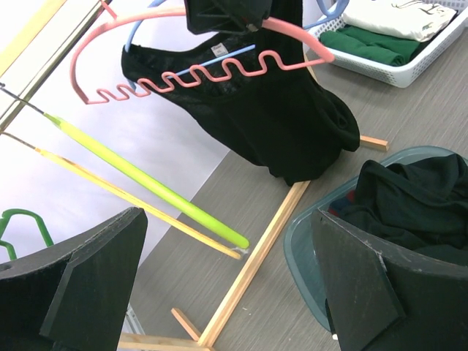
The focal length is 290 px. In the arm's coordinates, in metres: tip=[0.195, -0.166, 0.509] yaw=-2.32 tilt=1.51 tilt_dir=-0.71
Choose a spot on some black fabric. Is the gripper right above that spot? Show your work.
Black fabric: at (285, 123)
Going straight down, the gripper lands at: (379, 328)
Offset right in the picture ≈ -0.035 m
Offset up in the picture ≈ 0.301 m
Picture right, in the arm's axes = (cos(yaw), sin(yaw)) = (cos(-2.32), sin(-2.32)) = (-0.681, -0.732)
Picture up, in the arm's axes = (-sin(yaw), cos(yaw)) = (0.732, -0.681)
Move = offset right × picture right + offset up × picture up = -0.035 × (-0.681, -0.732) + 0.301 × (0.732, -0.681) = (0.244, -0.179) m
New position = tip + move = (0.195, -0.166) + (0.244, -0.179) = (0.439, -0.345) m
Distance to move = √(0.244² + (-0.179)²) = 0.303 m
Lined up (within 0.02 m)? 0.303 ≥ 0.02, so no
